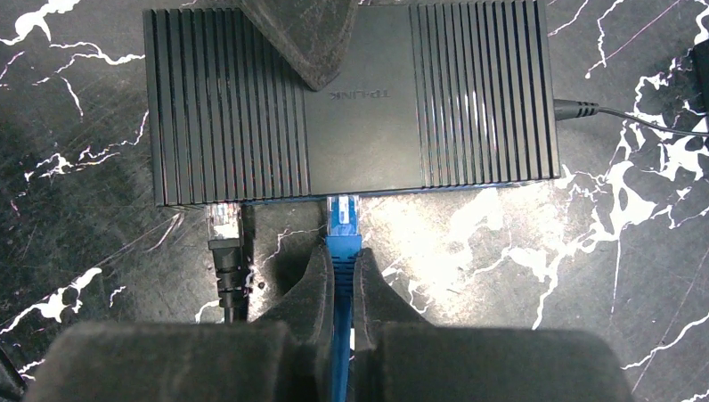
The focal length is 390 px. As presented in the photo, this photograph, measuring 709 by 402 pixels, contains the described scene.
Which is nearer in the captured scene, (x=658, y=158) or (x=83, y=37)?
(x=83, y=37)

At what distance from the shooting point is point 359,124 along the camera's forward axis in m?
0.132

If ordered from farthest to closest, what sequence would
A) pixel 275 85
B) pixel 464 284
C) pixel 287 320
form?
pixel 464 284, pixel 275 85, pixel 287 320

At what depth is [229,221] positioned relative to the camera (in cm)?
13.4

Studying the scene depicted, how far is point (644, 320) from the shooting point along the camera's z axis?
16.7 centimetres

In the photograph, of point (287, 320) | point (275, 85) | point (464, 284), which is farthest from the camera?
point (464, 284)

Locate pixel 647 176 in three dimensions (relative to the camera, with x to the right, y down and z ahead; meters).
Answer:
(0.129, -0.011, 0.170)

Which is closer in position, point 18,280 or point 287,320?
point 287,320

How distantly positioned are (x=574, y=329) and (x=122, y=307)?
0.605 ft

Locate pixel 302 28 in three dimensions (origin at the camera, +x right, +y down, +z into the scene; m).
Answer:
(-0.014, -0.046, 0.105)

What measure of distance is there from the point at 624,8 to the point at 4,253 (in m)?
0.275

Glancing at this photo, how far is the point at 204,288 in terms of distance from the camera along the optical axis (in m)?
0.149

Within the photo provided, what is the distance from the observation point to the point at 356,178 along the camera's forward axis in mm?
132

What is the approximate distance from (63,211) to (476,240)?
0.534 ft

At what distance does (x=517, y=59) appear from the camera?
0.456 feet

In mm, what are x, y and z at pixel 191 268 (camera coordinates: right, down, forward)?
(-63, 26, 149)

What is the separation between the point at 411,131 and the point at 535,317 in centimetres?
9.7

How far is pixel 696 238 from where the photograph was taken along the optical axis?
171 millimetres

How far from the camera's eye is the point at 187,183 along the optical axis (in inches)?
4.98

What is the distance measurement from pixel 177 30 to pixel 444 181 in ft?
0.342

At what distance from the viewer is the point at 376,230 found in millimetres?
157

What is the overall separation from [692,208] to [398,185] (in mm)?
141
